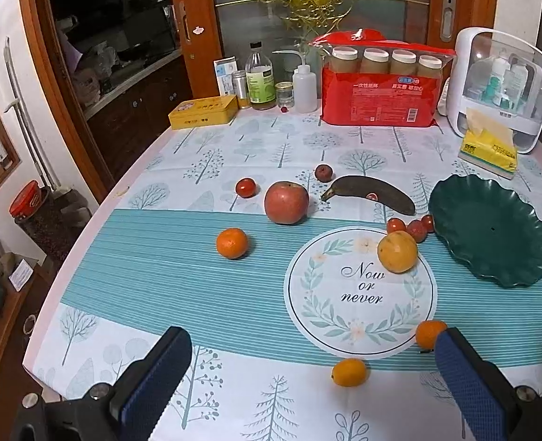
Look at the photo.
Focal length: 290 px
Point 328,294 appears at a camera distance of 35.3 cm.
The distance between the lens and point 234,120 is 75.2 cm.
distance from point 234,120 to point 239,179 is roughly 28.2 cm
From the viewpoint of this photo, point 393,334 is 29.8 cm away.
